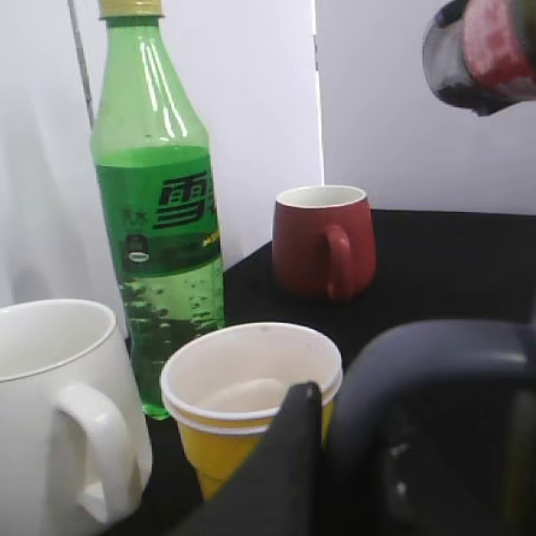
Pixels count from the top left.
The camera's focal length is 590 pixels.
If a second camera were placed far out along the first camera's view direction, facing back at it, which object would it see as closer, the white mug seen at (45, 451) or the reddish-brown mug seen at (323, 246)? the reddish-brown mug
If you rotated this photo by 180 degrees, would the white mug seen at (45, 451) be the higher of the two, compared with the reddish-brown mug seen at (323, 246)? yes
Say the white mug seen at (45, 451) is blown leftward. Does it drift toward the edge or the middle of the image? the edge
If a loop walks image rows from top to bottom, which of the bottle seen at (149, 135) or the reddish-brown mug seen at (323, 246) does it hit last? the reddish-brown mug
Seen from the reverse side of a transparent slide of this photo, which side of the bottle seen at (149, 135) is the reddish-brown mug seen at (323, 246) on: right or left? left
Judging sizes from this photo as if everything were the same distance away, would you overestimate or underestimate the size of the bottle seen at (149, 135) relative to the reddish-brown mug seen at (323, 246)? overestimate
